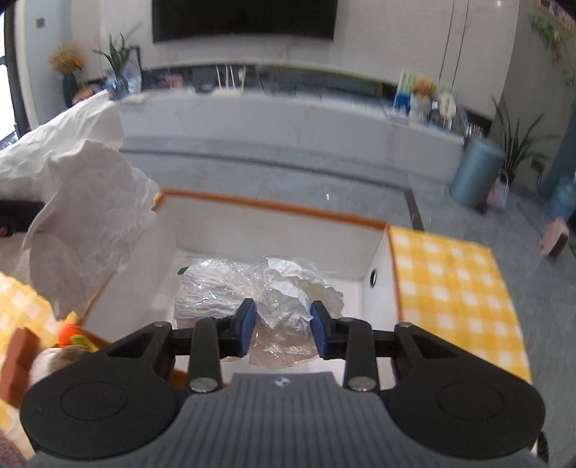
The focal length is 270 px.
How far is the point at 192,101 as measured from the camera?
1.456 meters

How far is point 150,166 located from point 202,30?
93.6cm

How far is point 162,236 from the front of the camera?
13.46 inches

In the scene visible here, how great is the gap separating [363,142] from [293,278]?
1522 mm

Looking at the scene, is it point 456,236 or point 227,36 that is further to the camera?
point 227,36

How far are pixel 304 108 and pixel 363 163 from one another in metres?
0.477

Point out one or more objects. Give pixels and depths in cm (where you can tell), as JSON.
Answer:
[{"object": "yellow checked cloth", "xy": [454, 288], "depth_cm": 38.2}, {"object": "crinkled clear plastic bag", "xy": [266, 288]}, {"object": "grey bin", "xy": [475, 173], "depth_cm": 118.6}, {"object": "paper wad", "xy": [83, 216]}]

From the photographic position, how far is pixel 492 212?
4.348ft

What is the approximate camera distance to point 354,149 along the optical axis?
4.918ft

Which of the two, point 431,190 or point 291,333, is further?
point 431,190

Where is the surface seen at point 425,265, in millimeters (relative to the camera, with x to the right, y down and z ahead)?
(239, 39, 415)

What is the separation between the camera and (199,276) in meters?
0.147

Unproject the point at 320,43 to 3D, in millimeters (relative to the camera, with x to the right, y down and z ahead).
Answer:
(218, -1202, 1291)

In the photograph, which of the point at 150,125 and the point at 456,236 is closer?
the point at 456,236

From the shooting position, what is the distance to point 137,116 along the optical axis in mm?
1566

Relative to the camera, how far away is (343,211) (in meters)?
1.185

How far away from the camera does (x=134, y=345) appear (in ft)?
0.244

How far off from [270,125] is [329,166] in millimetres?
429
